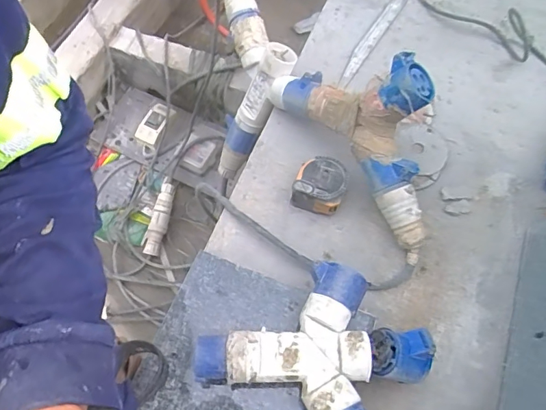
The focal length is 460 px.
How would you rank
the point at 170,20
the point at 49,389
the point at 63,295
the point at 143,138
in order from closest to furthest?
the point at 49,389 < the point at 63,295 < the point at 143,138 < the point at 170,20

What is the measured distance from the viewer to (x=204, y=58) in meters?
1.370

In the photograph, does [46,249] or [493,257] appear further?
[493,257]

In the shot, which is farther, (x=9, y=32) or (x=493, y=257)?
(x=493, y=257)

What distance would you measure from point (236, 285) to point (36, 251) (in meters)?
0.259

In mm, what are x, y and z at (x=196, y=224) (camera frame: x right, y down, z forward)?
(-223, 57, 1357)

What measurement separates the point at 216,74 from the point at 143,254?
562 millimetres

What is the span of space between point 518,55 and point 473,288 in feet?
1.298

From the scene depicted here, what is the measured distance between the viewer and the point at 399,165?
0.550 meters

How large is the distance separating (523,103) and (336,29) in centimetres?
30.7

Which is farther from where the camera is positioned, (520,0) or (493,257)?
(520,0)

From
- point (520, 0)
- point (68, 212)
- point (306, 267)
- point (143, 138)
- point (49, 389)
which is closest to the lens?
point (49, 389)

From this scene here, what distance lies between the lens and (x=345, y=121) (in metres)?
0.577

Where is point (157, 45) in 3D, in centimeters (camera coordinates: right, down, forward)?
(-35.2, -48.5, 140.9)

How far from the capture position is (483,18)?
76.9cm

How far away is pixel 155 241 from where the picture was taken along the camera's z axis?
51.94 inches

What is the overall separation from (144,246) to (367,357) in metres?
0.981

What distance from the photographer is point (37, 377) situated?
0.266 meters

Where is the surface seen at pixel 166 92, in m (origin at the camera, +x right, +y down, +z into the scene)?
(-0.336, -0.356, 1.464)

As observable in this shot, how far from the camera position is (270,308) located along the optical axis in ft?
1.703

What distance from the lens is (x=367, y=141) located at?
1.843 feet

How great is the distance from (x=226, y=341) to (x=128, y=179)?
106.0 centimetres

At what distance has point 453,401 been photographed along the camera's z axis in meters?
0.507
